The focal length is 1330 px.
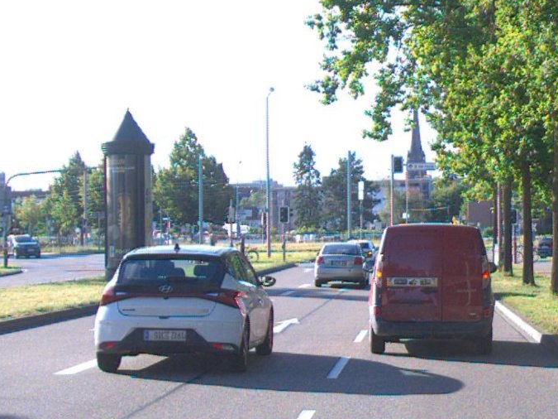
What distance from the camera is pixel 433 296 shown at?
17.9m

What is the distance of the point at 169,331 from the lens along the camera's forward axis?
14.9 m

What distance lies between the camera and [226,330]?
1498 centimetres

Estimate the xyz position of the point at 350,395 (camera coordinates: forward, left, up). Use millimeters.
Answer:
(13498, -729, -1791)

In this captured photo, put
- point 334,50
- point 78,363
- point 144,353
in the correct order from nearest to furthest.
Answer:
point 144,353 → point 78,363 → point 334,50

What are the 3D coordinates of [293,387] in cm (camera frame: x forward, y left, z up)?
(1427, -16, -180)

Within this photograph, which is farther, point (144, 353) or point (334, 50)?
point (334, 50)

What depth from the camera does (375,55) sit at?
32.4 metres

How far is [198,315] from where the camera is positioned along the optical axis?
49.1ft

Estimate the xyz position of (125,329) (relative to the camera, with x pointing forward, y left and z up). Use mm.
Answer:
(14976, 1673, -1260)

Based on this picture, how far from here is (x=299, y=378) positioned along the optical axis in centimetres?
1529

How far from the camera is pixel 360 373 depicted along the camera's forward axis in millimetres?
15710

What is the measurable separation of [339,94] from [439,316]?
19.5 metres

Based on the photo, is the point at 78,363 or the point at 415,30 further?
the point at 415,30

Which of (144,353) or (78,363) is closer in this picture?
(144,353)

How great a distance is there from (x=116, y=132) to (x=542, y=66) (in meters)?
23.3

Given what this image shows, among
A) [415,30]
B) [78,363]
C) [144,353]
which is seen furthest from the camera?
[415,30]

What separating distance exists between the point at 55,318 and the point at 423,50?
11880 mm

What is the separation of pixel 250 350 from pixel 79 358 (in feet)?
8.81

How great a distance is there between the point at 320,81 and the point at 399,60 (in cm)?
223

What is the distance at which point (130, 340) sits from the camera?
14707mm

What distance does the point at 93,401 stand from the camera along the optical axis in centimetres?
1315

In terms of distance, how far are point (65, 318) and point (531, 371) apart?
13.2 meters
